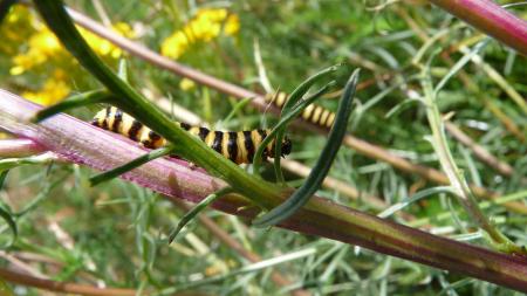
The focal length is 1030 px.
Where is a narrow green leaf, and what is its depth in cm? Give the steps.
Position in the image: (320, 163)
Edges: (267, 226), (358, 69)
Size in the image = sqrt((358 - 267)**2 + (226 - 69)**2) = 181 px
Real size ~ 2.1 cm
Distance = focal length * real size / size in the image = 1030 * 2.1 / 181 = 12.0 cm
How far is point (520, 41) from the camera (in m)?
0.143
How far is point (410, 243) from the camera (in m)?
0.134
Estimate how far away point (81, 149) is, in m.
0.129
